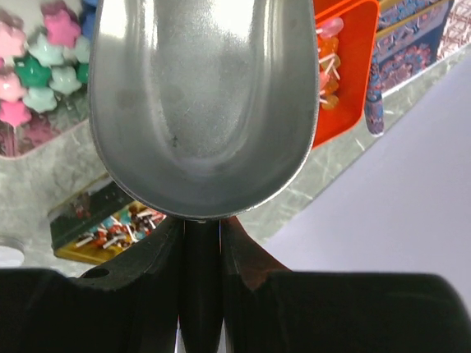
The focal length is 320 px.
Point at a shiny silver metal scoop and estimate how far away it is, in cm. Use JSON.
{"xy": [203, 90], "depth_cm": 13.3}
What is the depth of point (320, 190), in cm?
67.8
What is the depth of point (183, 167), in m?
0.134
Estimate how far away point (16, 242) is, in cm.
41.0
